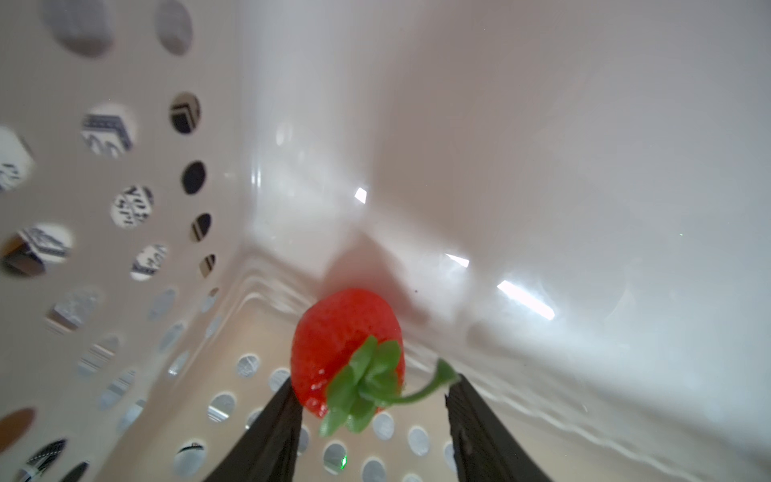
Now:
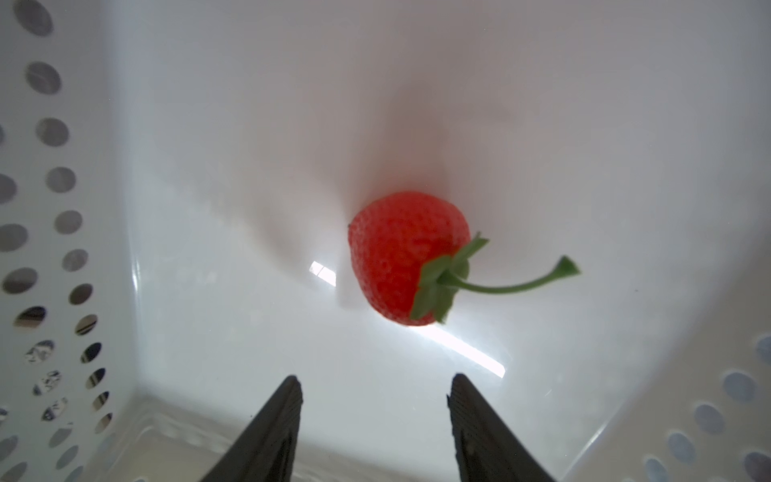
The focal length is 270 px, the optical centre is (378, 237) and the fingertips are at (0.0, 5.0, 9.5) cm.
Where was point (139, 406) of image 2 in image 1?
[245, 261]
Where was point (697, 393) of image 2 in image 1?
out of view
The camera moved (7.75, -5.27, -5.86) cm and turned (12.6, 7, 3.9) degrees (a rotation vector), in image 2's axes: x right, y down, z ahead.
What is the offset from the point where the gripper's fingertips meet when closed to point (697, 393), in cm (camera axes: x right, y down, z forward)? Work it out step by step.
Same point in image 1: out of view, so can't triangulate
Estimated depth ≈ 10.4 cm
Right of the camera ≈ 12.4 cm
Down from the camera ≈ 5.6 cm
Offset = (right, down, depth) - fingertips = (12.4, 5.6, 10.4) - (0.0, 5.0, 9.5) = (12.4, 0.6, 0.9) cm
Between the fingers? no
